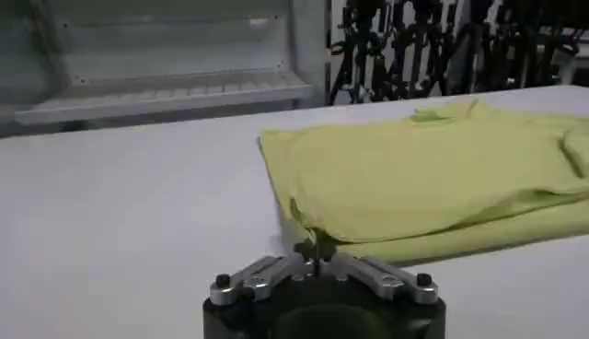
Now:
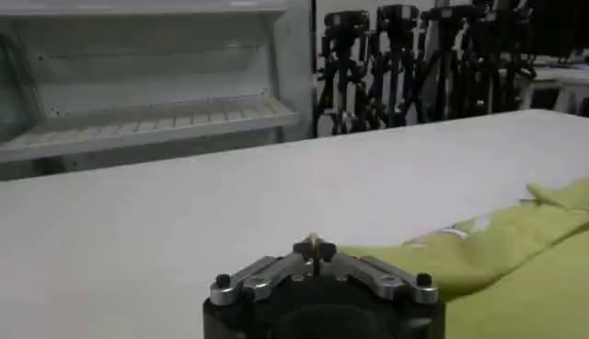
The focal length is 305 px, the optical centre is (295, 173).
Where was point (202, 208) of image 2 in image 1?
[195, 167]
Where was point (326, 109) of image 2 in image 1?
[344, 84]
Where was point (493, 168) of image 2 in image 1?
[501, 141]
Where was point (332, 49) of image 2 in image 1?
[353, 19]
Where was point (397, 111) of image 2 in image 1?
[419, 88]
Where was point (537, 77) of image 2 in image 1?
[580, 54]
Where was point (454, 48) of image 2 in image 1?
[486, 21]
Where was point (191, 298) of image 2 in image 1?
[167, 244]
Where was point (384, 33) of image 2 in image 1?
[408, 4]
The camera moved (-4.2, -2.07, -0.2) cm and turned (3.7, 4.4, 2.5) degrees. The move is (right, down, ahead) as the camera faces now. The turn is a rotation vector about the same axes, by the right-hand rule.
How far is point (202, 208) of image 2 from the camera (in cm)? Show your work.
Match in image 1: (195, 167)
Lens distortion: small
Corrected for the turn = (195, 167) rotated by (-3.7, -4.4, -2.5) degrees = (168, 192)
Parallax in x = 168 - 202 = -34 px
Pixels from centre = 168 - 295 = -127 px
Depth = (focal length * move right - pixels from centre * move ahead) / parallax = (305 * (-4.2) - (-127) * (-0.2)) / (-34) = (-1281 - 25.4) / (-34) = -1306.4 / (-34) = 38.4 cm
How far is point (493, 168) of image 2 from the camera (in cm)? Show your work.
Match in image 1: (501, 141)
Lens distortion: small
Corrected for the turn = (501, 141) rotated by (-3.7, -4.4, -2.5) degrees = (466, 154)
Parallax in x = 466 - 493 = -27 px
Pixels from centre = 466 - 295 = 171 px
Depth = (focal length * move right - pixels from centre * move ahead) / parallax = (305 * (-4.2) - 171 * (-0.2)) / (-27) = (-1281 - (-34.2)) / (-27) = -1246.8 / (-27) = 46.2 cm
